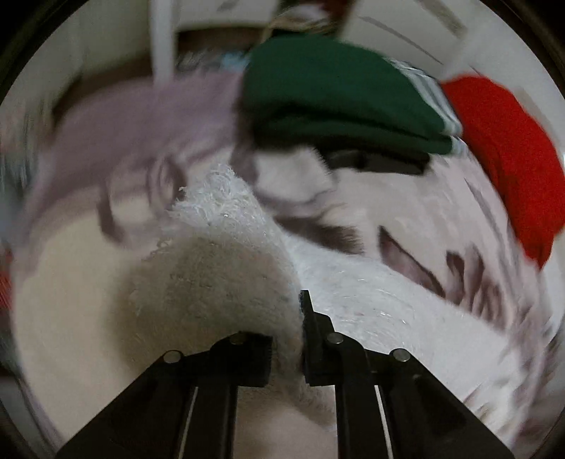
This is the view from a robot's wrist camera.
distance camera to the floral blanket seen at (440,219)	25 centimeters
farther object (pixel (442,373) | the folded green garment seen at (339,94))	The folded green garment seen at (339,94)
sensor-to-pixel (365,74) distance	20 centimeters
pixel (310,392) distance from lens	10 centimeters
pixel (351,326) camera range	15 centimeters
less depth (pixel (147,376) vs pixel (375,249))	Pixel (147,376)
